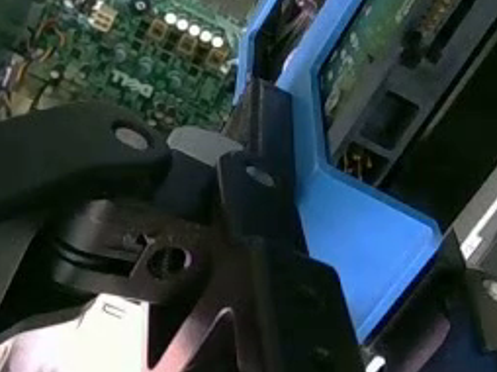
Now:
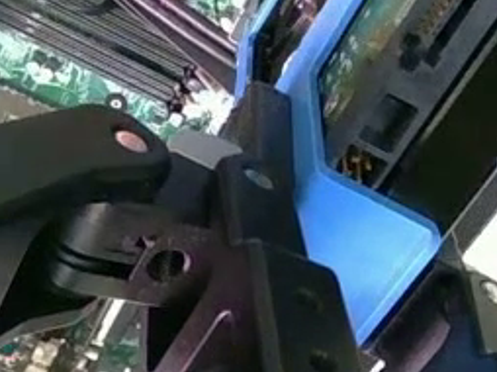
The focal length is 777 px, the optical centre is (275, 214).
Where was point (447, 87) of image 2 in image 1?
moved
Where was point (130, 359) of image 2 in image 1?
hidden
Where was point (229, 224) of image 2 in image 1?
on the gripper
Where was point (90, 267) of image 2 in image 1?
on the gripper
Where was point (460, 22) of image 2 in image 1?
moved
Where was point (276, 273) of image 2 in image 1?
on the gripper
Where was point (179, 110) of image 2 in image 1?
out of view
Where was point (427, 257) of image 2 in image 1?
moved
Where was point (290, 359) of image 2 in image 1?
on the gripper
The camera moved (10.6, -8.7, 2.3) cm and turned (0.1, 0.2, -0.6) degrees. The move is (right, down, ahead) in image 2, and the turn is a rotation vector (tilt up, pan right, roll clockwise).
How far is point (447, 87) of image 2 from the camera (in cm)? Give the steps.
Same point in image 1: it moved, so can't triangulate
Estimated depth ≈ 12.8 cm
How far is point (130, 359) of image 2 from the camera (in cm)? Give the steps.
Same point in image 1: hidden, so can't triangulate
Estimated depth ≈ 49.0 cm
